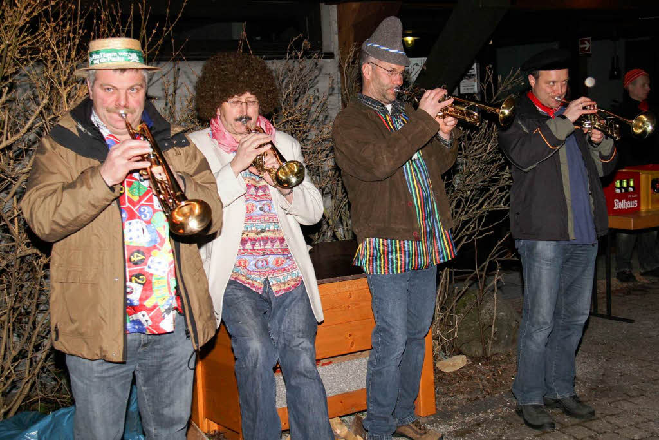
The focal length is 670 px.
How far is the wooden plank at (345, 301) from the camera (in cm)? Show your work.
Edge pixels: (321, 300), (371, 300)
Real size ≈ 30.7 cm
Apparent size = 371 - 321 = 50 px
Distance = focal length * real size / apparent size = 670 * 30.7 / 50 = 411.4 cm
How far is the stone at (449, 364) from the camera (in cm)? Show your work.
Edge pixels: (436, 367), (466, 357)
Real size ≈ 25.3 cm
Apparent size = sqrt((466 - 436)^2 + (367 - 357)^2) = 32 px
Distance = focal length * real size / apparent size = 670 * 25.3 / 32 = 529.7 cm
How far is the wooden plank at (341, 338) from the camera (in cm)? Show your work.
Edge pixels: (315, 341), (371, 335)
Real size ≈ 34.6 cm
Apparent size = sqrt((371 - 315)^2 + (341 - 335)^2) = 56 px
Distance = focal length * real size / apparent size = 670 * 34.6 / 56 = 414.0 cm
